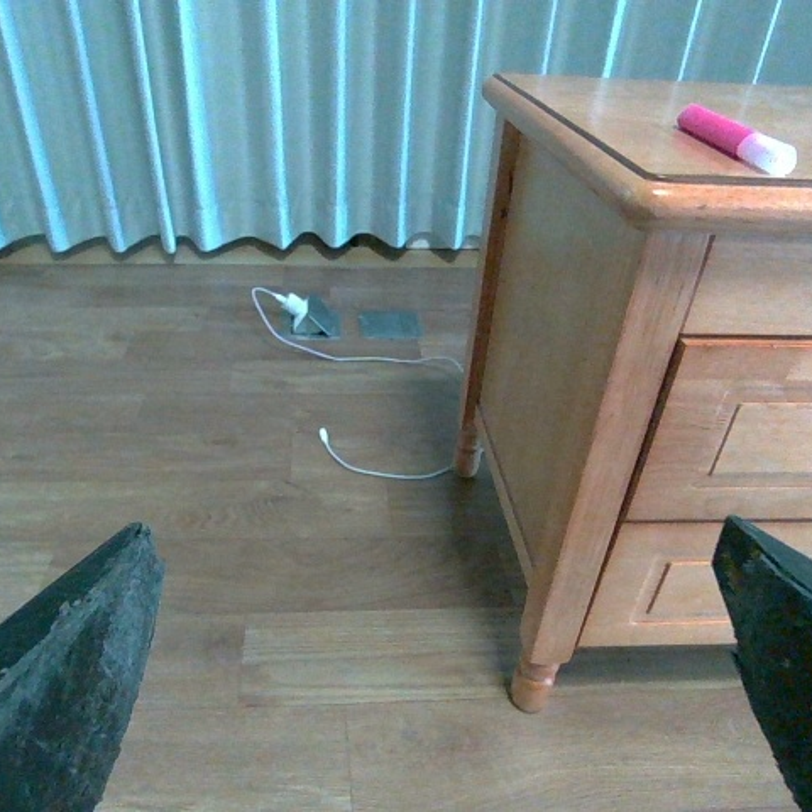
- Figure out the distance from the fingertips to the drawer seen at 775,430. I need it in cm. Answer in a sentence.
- Right now, the drawer seen at 775,430 is 44.9 cm from the gripper tips.
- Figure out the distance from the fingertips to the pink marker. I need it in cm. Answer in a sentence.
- Right now, the pink marker is 39.4 cm from the gripper tips.
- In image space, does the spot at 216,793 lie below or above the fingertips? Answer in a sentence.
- The spot at 216,793 appears below the fingertips in the image.
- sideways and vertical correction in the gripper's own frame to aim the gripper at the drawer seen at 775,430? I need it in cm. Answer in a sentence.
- It's 27.4 cm to the right and 16.8 cm down in the gripper's frame.
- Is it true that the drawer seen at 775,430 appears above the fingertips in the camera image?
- Yes.
